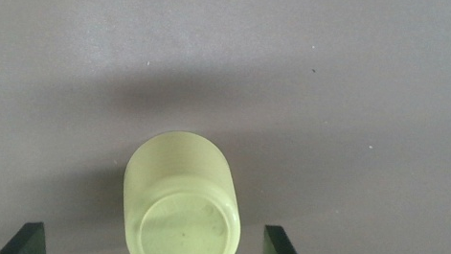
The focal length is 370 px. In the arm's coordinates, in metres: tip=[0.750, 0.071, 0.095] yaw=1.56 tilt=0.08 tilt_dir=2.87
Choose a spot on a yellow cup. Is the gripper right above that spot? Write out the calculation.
Yellow cup: at (181, 203)
Where the gripper would land: (158, 222)
Gap right in the image ≈ 0.011 m
Gap up in the image ≈ 0.009 m
Image right, in the arm's axes = (cos(yaw), sin(yaw)) = (cos(1.56), sin(1.56)) = (0.011, 1.000)
Image up, in the arm's axes = (-sin(yaw), cos(yaw)) = (-1.000, 0.011)
Move = gap right × image right + gap up × image up = 0.011 × (0.011, 1.000) + 0.009 × (-1.000, 0.011) = (-0.009, 0.011) m
Goal = tip + move = (0.750, 0.071) + (-0.009, 0.011) = (0.741, 0.082) m
Distance to move = √((-0.009)² + 0.011²) = 0.014 m
Lined up (within 0.02 m)? 0.014 < 0.02, so yes
